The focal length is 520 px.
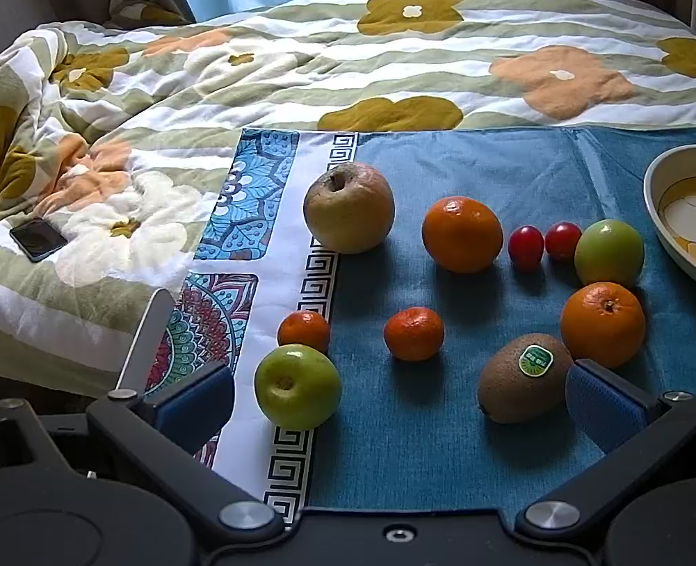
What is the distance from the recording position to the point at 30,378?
78.7 cm

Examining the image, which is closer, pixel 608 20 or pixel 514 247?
pixel 514 247

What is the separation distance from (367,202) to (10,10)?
1.56 m

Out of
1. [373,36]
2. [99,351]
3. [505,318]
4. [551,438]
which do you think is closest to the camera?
[551,438]

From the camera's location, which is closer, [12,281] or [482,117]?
[12,281]

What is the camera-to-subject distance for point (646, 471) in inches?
2.70

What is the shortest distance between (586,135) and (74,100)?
3.581ft

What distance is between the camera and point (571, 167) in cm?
46.3

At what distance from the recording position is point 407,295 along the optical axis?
1.296 feet

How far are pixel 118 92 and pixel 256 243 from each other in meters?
0.90

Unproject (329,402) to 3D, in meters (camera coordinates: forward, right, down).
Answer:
(0.311, -0.012, 0.073)

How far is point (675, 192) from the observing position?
0.41 metres

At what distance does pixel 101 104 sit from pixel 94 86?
0.324 ft

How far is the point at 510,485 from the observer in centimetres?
28.4

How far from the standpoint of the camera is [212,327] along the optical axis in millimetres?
398

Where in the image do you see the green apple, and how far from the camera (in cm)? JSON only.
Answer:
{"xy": [298, 387], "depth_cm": 30.3}

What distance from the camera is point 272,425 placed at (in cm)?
33.5

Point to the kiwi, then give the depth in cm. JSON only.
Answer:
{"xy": [522, 379], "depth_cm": 29.4}

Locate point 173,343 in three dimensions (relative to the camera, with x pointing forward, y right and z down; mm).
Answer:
(386, -136, 48)
